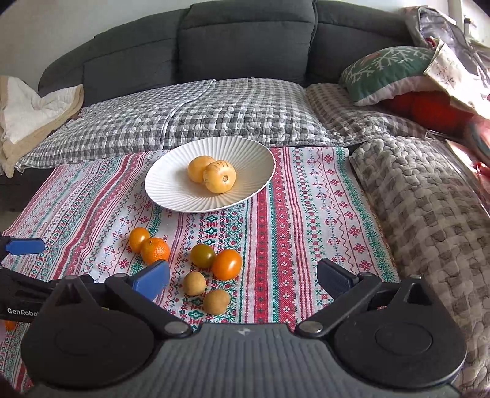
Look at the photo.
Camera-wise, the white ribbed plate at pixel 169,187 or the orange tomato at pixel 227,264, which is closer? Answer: orange tomato
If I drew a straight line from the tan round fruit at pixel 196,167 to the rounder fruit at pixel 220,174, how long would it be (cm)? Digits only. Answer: 5.1
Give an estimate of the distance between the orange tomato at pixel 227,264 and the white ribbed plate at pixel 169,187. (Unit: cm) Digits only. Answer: 18.6
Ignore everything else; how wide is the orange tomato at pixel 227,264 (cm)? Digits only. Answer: 3.1
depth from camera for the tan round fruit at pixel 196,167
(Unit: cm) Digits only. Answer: 36.2
